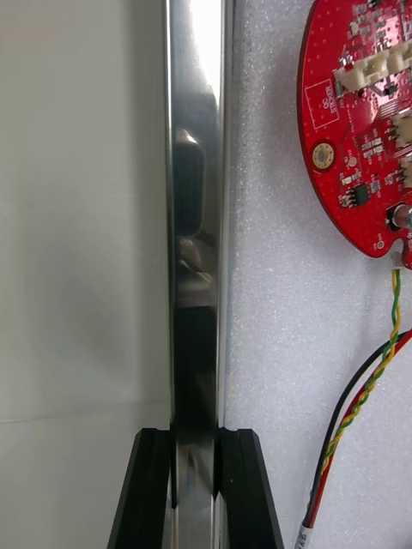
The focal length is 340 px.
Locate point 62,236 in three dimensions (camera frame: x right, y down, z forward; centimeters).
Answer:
(-4.1, -1.2, 10.3)

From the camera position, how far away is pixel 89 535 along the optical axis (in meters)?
0.139

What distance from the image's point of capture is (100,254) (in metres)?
0.106

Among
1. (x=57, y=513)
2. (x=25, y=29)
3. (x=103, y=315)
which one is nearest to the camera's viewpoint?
(x=25, y=29)

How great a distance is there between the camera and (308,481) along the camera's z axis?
5.74 inches

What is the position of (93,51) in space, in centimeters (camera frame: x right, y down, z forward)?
(-2.8, -6.0, 9.0)

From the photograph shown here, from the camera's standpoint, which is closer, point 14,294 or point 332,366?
point 14,294

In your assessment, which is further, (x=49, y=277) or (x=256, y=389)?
(x=256, y=389)

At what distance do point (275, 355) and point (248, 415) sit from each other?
2.7 cm

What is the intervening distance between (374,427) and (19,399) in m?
0.141

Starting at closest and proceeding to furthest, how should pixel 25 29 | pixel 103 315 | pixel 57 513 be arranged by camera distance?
pixel 25 29 → pixel 103 315 → pixel 57 513

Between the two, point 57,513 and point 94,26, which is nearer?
point 94,26

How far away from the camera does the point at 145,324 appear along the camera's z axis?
0.377 feet

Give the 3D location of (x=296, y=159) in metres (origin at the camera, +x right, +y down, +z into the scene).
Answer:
(0.031, -0.037, 0.108)

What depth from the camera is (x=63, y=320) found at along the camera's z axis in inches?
4.36

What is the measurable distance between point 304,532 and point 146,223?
15.5 centimetres

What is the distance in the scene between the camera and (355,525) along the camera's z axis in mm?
160

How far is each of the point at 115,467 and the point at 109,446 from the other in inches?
0.40

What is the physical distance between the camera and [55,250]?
0.104 metres

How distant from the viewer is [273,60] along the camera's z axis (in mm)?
99

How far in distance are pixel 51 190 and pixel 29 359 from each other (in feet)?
0.188

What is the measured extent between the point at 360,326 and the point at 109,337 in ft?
0.302

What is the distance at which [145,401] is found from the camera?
0.123 m
